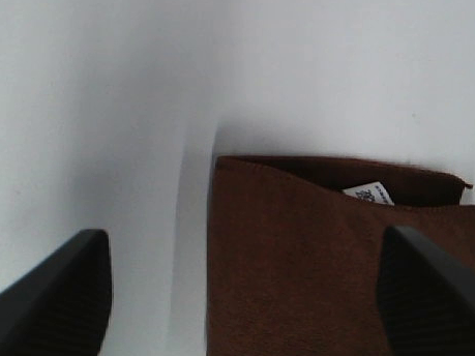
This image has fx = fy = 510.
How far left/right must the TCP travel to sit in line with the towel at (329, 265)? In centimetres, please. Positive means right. 4.2
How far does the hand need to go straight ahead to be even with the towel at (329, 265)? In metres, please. 0.103
